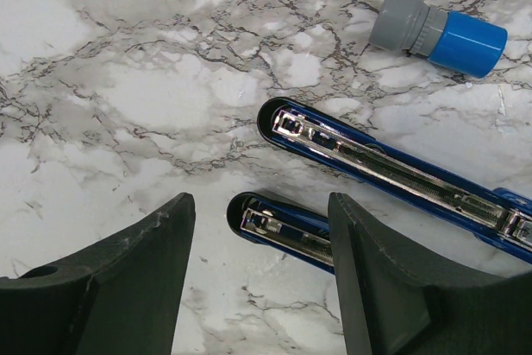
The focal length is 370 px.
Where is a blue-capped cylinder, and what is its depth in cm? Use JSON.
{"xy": [461, 41], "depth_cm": 18.7}
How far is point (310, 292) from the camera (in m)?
0.237
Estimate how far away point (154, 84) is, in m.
0.249
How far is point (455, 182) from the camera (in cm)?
19.5
